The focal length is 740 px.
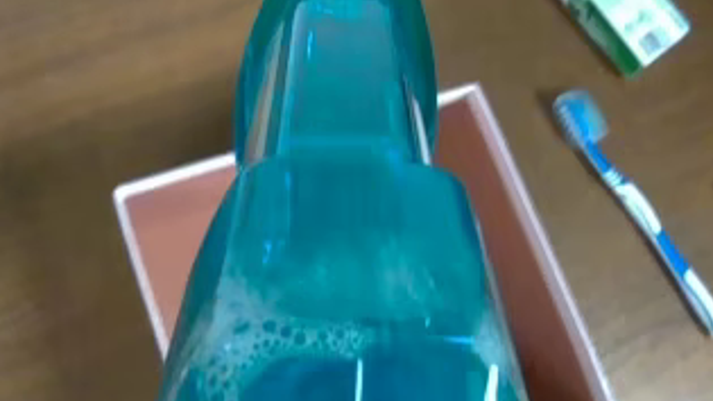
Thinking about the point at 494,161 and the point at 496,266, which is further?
the point at 496,266

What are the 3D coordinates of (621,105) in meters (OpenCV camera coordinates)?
(0.185, -0.066, 0.519)

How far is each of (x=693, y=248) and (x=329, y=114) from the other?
0.468 m

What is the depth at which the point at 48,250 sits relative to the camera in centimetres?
40.3

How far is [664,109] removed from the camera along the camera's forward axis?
527 millimetres

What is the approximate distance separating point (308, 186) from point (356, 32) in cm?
4.1

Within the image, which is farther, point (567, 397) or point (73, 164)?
point (73, 164)

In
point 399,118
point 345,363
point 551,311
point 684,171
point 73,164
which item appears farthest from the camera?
point 684,171

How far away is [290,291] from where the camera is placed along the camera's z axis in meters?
0.072

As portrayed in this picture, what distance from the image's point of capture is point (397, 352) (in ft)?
0.227

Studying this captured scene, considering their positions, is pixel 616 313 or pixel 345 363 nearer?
pixel 345 363

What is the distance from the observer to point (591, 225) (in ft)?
1.600

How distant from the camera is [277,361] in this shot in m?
0.068

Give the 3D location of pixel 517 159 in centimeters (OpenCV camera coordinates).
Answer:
(10.5, -2.7, 48.8)

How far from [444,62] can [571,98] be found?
88 mm

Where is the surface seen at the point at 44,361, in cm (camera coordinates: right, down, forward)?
(-16.8, 8.6, 38.8)

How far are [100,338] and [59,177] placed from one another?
95 millimetres

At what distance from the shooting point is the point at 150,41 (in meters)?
0.450

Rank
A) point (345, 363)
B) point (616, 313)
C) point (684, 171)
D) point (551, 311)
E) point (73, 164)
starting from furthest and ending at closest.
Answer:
point (684, 171) → point (616, 313) → point (73, 164) → point (551, 311) → point (345, 363)

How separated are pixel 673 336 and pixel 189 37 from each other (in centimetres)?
36.4

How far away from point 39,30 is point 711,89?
1.518 ft

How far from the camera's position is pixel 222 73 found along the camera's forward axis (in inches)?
17.92

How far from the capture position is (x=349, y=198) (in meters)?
0.081
